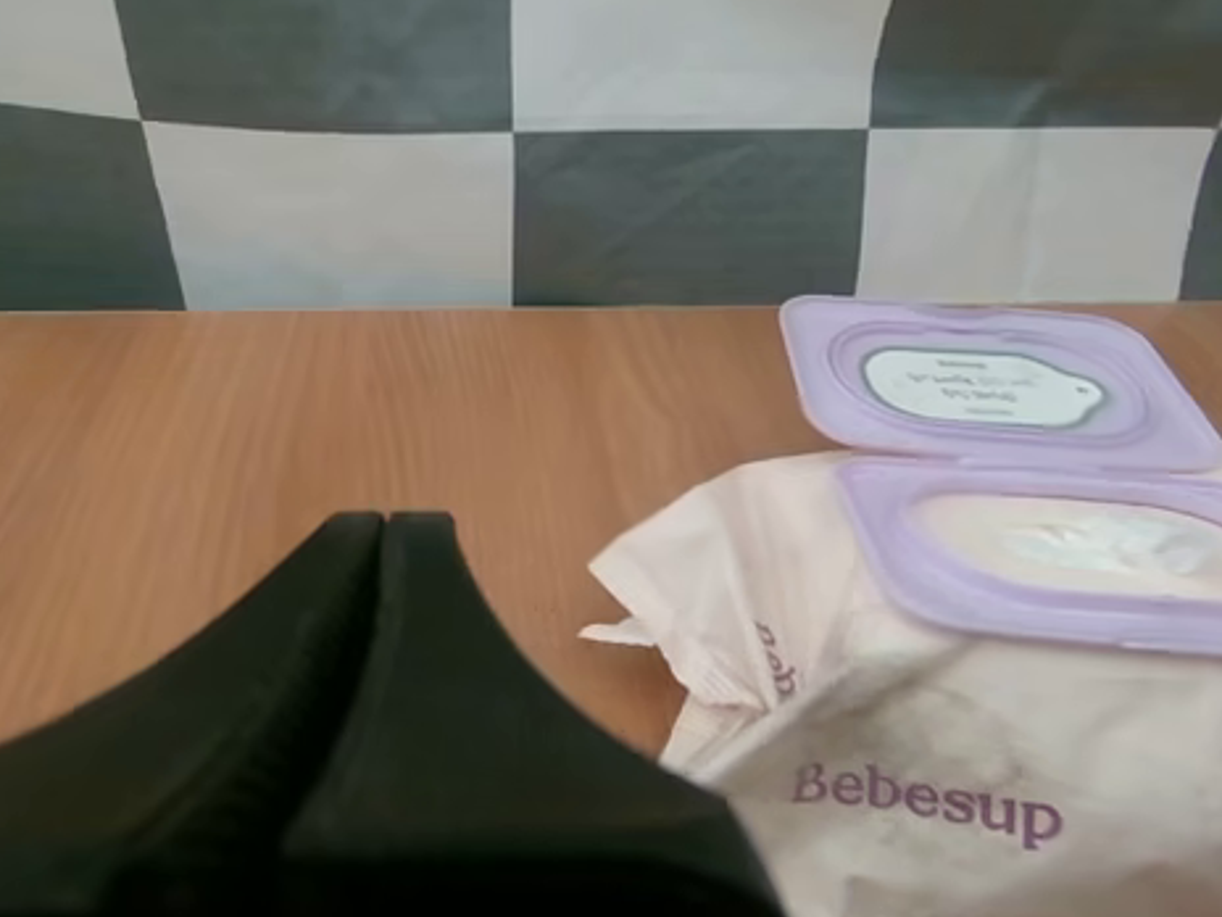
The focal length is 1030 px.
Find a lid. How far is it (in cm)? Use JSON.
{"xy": [978, 386], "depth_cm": 29.0}
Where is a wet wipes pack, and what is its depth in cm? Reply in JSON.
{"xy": [1007, 670], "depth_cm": 19.6}
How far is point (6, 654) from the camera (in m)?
0.295
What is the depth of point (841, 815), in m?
0.202
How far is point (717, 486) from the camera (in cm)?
27.6
